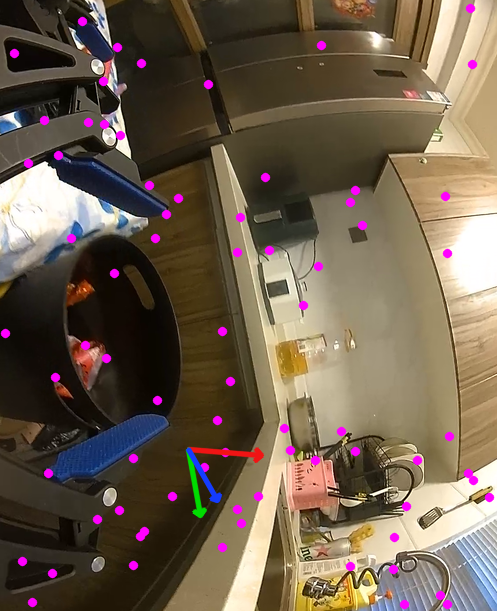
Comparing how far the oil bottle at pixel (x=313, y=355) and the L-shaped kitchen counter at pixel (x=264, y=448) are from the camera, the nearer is the L-shaped kitchen counter.
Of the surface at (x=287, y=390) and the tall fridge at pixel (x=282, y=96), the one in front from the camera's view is the tall fridge at pixel (x=282, y=96).
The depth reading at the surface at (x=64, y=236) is 291 millimetres.
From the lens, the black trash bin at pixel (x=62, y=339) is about 173 millimetres away.
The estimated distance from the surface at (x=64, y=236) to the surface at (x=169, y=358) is 227 millimetres.
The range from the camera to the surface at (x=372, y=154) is 1036 millimetres.
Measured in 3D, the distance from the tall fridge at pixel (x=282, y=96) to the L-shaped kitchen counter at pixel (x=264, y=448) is 1077 millimetres.
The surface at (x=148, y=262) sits 344 millimetres from the camera.
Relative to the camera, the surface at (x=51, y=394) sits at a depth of 191 millimetres.
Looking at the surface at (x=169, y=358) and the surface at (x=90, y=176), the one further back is the surface at (x=169, y=358).
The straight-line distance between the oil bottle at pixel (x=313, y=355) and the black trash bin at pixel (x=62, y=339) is 1016 millimetres.
